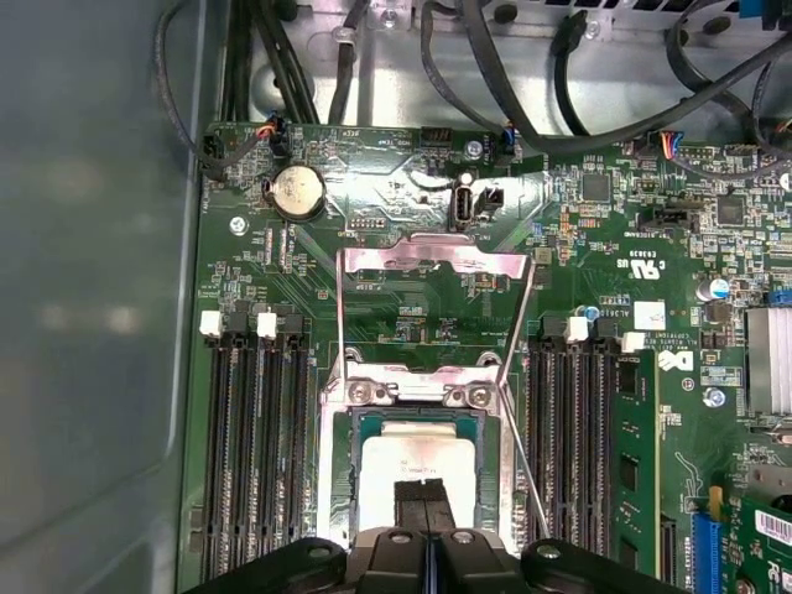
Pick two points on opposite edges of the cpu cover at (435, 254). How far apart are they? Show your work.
Physical span ≈ 5.5 cm
Edge pixels: (344, 251), (525, 258)
Apparent span = √((525 - 344)² + (258 - 251)²) = 181 px
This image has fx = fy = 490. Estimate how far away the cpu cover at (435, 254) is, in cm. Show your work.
Depth = focal length × physical span / apparent span = 490 × 5.5 / 181 = 14.9 cm
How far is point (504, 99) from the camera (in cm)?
16.3
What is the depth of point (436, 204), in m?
0.201
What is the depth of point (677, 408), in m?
0.197
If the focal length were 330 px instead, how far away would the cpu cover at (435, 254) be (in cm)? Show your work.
Depth = focal length × physical span / apparent span = 330 × 5.5 / 181 = 10.0 cm
